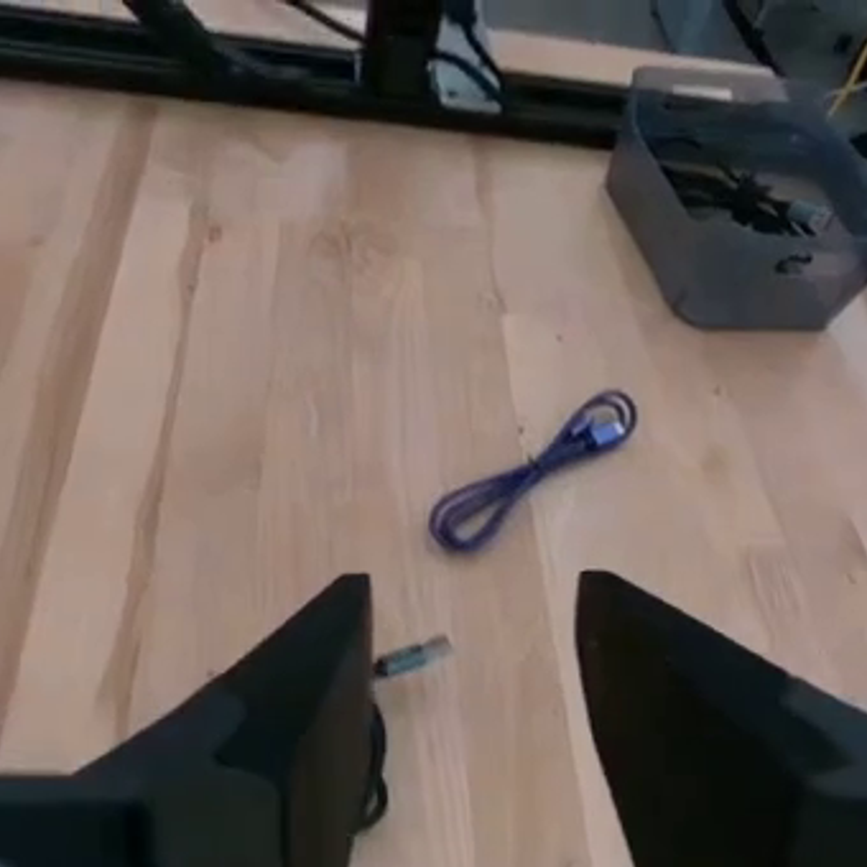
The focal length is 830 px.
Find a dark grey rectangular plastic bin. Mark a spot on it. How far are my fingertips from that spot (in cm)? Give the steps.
Where the fingertips would meet: at (469, 603), depth ≈ 10.9 cm
Dark grey rectangular plastic bin: at (748, 279), depth ≈ 49.9 cm
Ahead = object depth − fingertip depth = 49.9 − 10.9 = 39.0 cm
Right of the fingertips ≈ 20.7 cm
Down from the fingertips ≈ -12.9 cm
Straight-line distance = √(ahead² + right² + down²) = √(39.0² + 20.7² + (-12.9)²) = 46.0 cm
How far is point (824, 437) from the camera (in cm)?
49.0
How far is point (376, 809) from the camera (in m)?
0.313
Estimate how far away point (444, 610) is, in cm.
37.9
